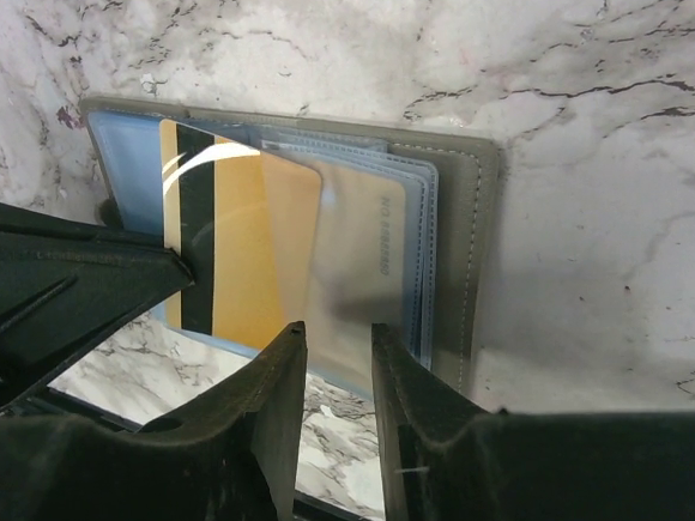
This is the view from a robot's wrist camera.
1. For this image, determine the depth of the spot at pixel 674,73. Roughly is fine.
89 mm.
2. How far away does the spot at pixel 314,46 sit from the point where this was shot? Roughly is fine.
It's 126 mm away.
3. For my depth test, please say which of the spot at pixel 525,312 and the spot at pixel 28,41 is the farther object.
The farther one is the spot at pixel 28,41.
4. What depth would a depth sensor at the camera report for the spot at pixel 201,206? Roughly is fine.
The spot at pixel 201,206 sits about 156 mm away.
5. What is the Euclidean distance between the spot at pixel 201,206 and the spot at pixel 674,73? Roughly is fine.
About 131 mm.
6. Can you estimate how far the spot at pixel 314,46 is from the spot at pixel 525,312? Roughly is fine.
Around 93 mm, point to point.
